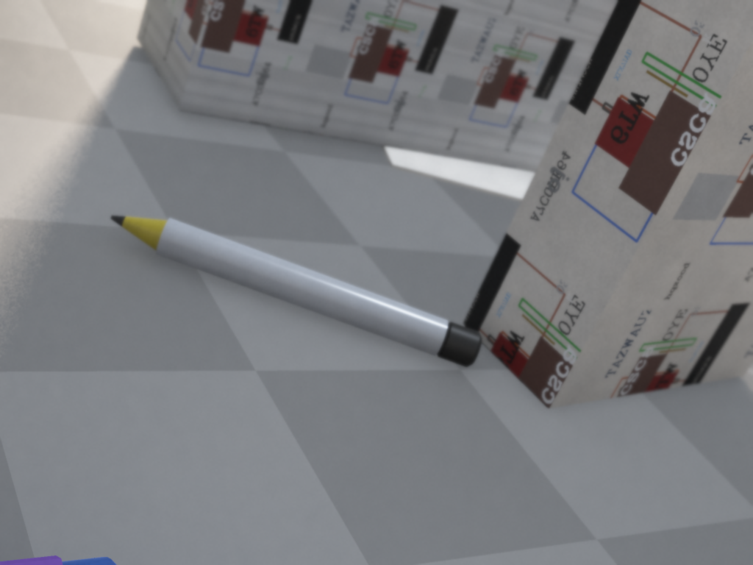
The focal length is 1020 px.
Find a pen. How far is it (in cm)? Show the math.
Position in the image: (306, 288)
Opposite edges: (111, 217), (479, 351)
Span in pixels = √((479 - 111)² + (351 - 217)²) = 392 px
True span ≈ 9.5 cm
Distance = focal length × true span / span in pixels = 1020 × 9.5 / 392 = 24.7 cm
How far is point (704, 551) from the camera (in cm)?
22.4
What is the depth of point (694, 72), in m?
0.218
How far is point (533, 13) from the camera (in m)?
0.359
